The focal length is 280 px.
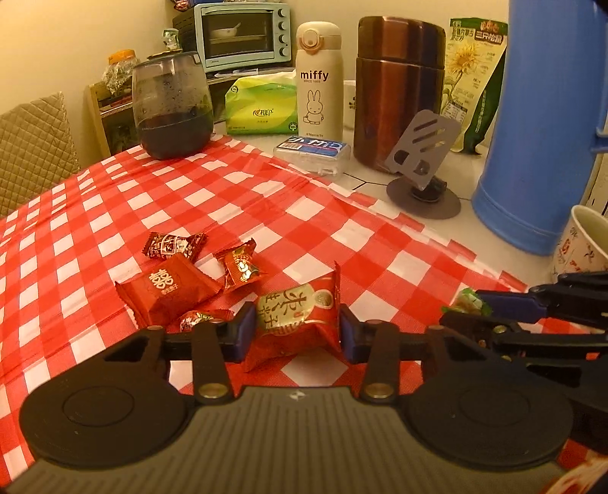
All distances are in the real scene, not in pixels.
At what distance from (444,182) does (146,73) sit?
16.81 inches

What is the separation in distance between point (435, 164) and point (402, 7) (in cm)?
84.6

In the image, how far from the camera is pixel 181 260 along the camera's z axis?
0.197 m

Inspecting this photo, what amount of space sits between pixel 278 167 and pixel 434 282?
214 millimetres

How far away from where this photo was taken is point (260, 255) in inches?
8.84

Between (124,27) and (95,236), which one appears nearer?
(95,236)

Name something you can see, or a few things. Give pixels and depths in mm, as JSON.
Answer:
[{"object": "toaster oven", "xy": [243, 34], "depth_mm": 941}, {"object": "checkered tablecloth", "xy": [265, 198], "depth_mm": 284}]

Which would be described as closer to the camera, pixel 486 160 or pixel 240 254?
pixel 240 254

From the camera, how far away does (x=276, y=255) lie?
0.224m

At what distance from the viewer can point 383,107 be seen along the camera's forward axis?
0.302 m

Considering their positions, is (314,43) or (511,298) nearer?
(511,298)

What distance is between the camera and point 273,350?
0.460 ft

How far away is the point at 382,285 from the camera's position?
19.7 cm

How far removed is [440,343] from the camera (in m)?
0.079

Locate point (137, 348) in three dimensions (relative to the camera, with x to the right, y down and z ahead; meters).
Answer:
(-0.054, 0.037, 0.081)

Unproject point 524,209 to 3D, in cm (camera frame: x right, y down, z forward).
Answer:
(22.2, -3.0, 20.8)

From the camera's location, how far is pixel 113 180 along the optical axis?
34.1cm

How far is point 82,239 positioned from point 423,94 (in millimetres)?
422
